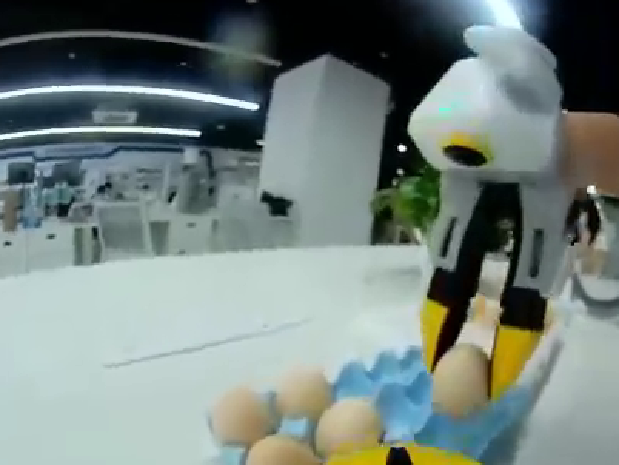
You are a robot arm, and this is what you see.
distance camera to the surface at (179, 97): 4.262 metres
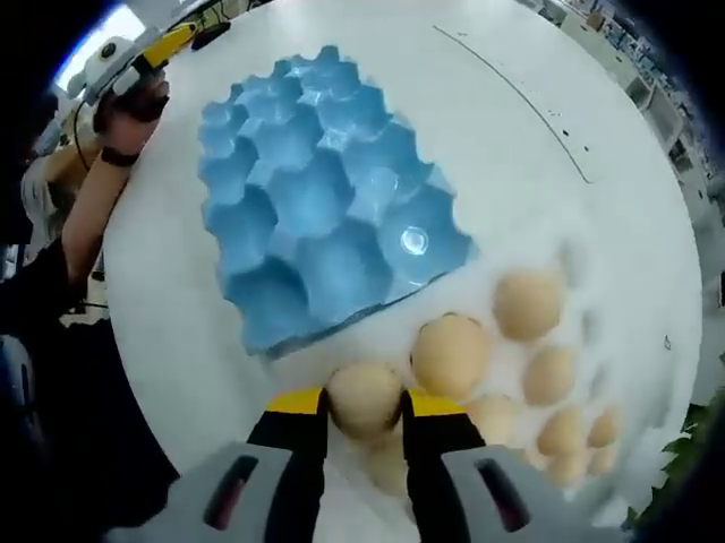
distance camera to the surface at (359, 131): 0.137 metres
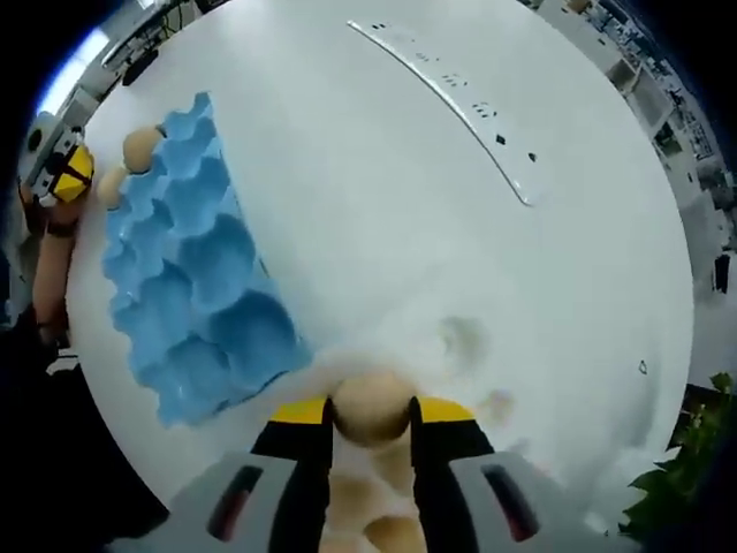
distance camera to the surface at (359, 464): 0.114 metres
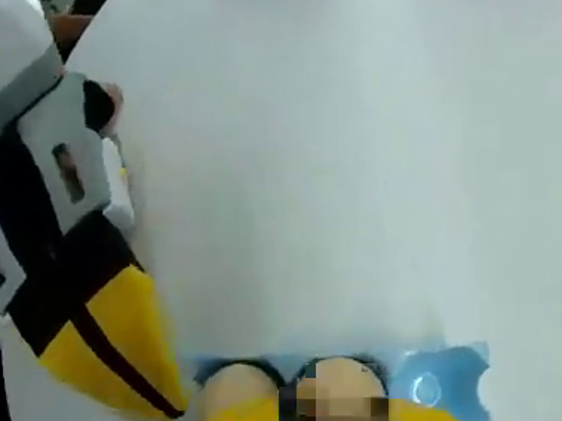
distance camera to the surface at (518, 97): 0.197 metres
